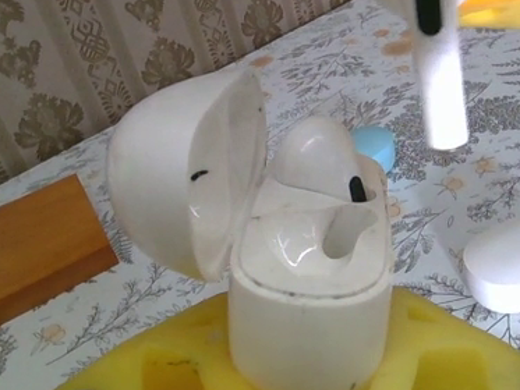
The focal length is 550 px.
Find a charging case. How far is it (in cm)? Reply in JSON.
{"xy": [198, 199], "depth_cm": 6.3}
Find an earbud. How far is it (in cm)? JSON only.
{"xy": [317, 158], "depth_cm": 8.2}
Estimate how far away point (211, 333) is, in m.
0.07
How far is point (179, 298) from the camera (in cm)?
32.5
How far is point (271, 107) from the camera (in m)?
0.52
